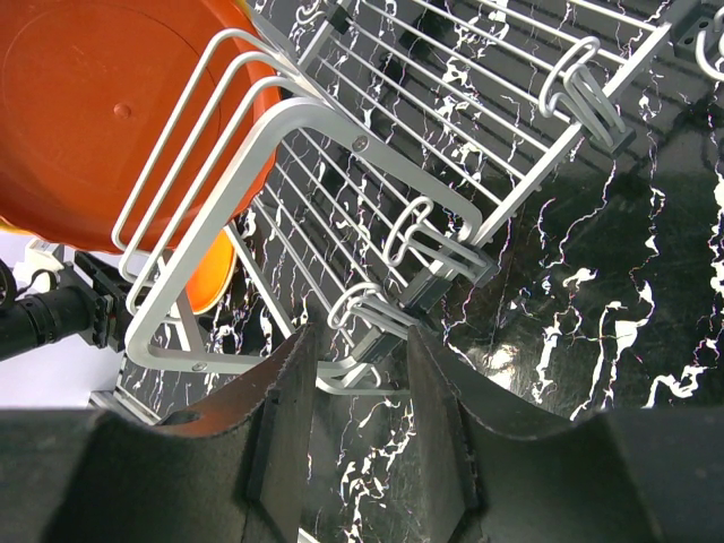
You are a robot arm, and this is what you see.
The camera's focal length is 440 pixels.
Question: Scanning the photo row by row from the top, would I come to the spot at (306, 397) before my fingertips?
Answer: no

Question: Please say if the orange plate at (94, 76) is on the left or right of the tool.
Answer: left

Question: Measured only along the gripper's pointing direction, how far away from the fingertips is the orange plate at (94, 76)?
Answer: about 14.7 cm

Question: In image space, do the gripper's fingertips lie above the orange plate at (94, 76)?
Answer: no

